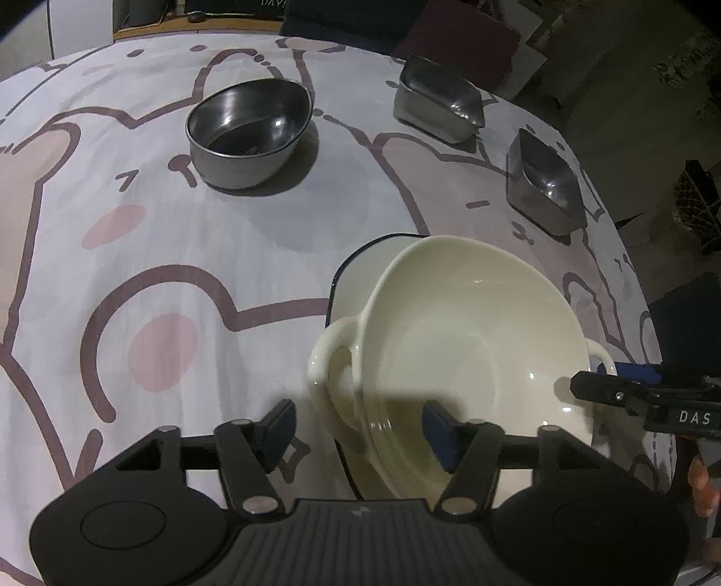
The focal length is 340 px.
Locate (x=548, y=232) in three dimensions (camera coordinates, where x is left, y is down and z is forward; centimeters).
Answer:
(-22.9, -11.7, 35.1)

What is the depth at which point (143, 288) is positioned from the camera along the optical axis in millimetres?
180

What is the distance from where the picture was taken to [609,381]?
164 millimetres

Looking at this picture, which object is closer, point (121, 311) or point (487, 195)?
point (121, 311)

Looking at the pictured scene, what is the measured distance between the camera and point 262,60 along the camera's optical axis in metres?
0.294

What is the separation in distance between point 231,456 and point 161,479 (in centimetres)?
2.0

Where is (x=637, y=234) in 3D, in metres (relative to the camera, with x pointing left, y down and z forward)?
(-1.976, -0.675, 1.721)

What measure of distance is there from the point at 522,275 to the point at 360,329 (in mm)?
134

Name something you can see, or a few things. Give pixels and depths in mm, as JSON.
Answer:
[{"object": "round steel bowl", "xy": [248, 131], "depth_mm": 237}, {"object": "cream two-handled bowl", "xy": [469, 343], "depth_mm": 228}]

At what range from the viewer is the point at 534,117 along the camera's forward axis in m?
0.499

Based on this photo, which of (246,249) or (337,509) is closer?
(337,509)

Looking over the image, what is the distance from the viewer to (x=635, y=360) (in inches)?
13.68

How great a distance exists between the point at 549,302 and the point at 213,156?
0.250m

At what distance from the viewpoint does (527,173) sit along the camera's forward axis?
15.11 inches

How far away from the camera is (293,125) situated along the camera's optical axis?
23.7 cm

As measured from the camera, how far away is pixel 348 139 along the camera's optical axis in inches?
11.16

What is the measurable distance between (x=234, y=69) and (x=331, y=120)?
14.0 centimetres

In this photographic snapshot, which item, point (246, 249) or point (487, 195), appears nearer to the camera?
point (246, 249)
